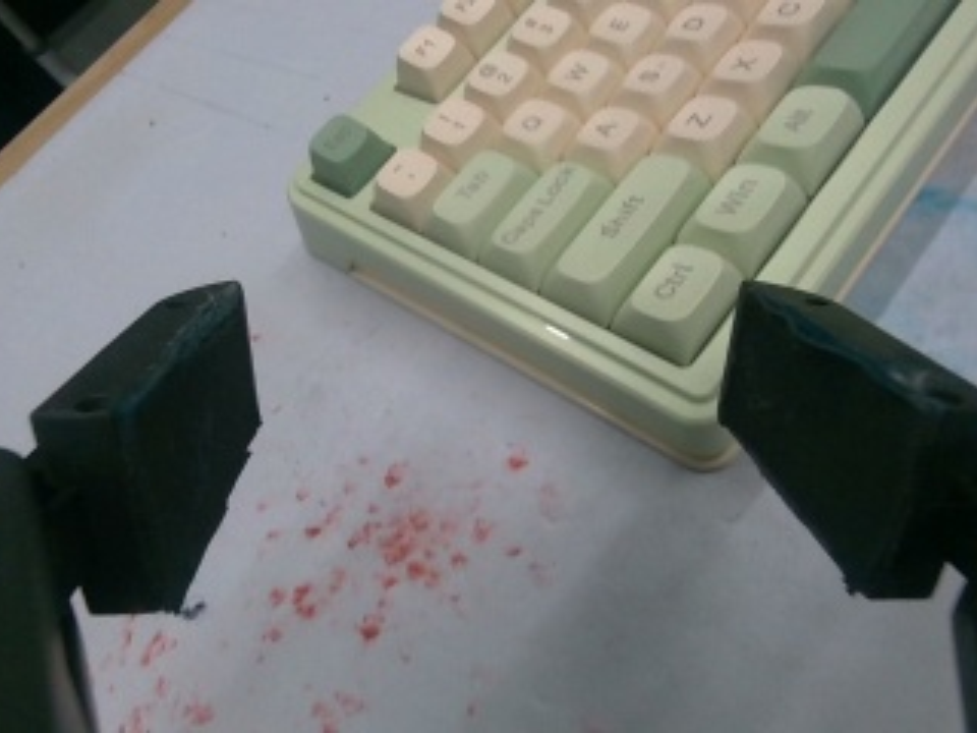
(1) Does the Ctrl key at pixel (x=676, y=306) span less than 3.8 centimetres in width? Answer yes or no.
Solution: yes
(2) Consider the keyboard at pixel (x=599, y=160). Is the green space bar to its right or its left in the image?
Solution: right
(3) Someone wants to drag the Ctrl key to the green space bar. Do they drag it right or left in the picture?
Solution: right
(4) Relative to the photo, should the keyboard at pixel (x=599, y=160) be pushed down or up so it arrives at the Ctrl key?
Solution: down
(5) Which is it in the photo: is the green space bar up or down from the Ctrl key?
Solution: up
